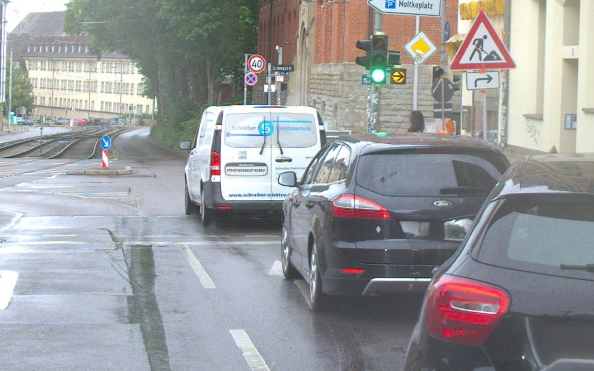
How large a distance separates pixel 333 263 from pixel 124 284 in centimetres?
382

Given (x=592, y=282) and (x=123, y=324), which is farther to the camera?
(x=123, y=324)

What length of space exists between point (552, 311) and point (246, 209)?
1760 centimetres

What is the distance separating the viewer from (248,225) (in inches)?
925

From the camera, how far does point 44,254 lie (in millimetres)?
19604

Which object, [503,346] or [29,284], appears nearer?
[503,346]

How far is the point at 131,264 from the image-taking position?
17.8 meters

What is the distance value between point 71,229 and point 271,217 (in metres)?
3.00

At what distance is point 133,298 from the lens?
564 inches

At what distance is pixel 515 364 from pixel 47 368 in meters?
5.07

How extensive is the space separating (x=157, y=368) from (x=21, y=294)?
4.48 m

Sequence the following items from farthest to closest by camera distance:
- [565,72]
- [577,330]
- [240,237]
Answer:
1. [565,72]
2. [240,237]
3. [577,330]

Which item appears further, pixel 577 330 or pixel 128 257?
pixel 128 257

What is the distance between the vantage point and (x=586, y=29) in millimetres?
24748

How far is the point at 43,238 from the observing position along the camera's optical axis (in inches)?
863

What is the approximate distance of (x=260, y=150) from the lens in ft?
77.0

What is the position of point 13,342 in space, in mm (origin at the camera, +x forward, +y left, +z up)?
(11376, 2006, -1101)

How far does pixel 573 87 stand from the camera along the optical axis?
24.9 meters

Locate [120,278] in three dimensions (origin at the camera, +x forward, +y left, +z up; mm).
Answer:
(16429, 1802, -943)

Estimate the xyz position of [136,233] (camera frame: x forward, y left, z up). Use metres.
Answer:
(23.23, 2.31, -0.69)

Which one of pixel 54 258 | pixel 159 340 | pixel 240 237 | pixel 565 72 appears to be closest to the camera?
pixel 159 340

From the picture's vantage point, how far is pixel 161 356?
10.8 metres

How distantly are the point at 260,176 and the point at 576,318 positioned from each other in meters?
17.9
